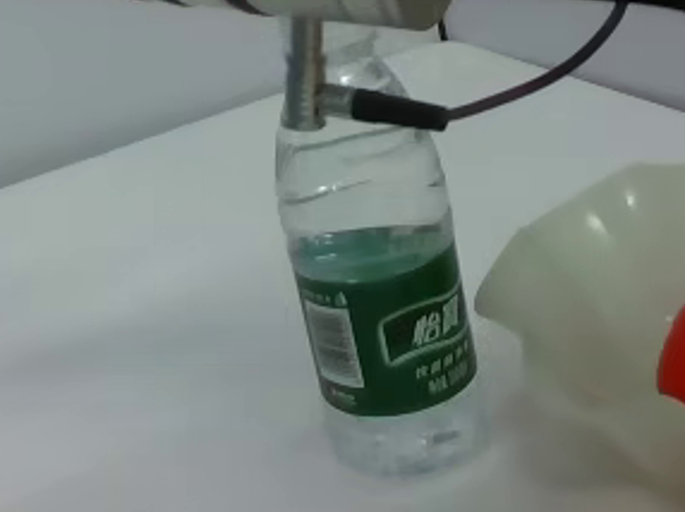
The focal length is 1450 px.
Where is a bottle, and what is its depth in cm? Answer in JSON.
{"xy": [365, 209], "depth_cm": 49.2}
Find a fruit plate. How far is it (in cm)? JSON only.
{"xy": [592, 281], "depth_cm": 56.9}
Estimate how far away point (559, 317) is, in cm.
54.0
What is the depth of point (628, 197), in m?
0.591
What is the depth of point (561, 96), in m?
0.868
